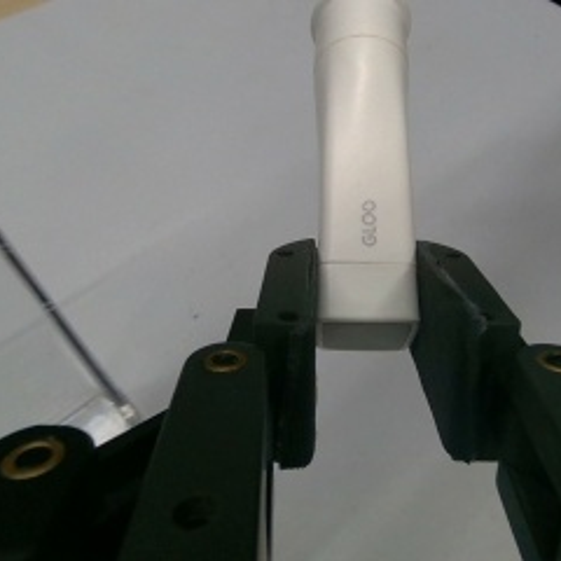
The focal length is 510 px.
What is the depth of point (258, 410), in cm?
6.2
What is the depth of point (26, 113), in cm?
26.9
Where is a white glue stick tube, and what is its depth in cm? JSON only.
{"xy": [368, 288], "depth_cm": 9.1}
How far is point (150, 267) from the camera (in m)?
0.224
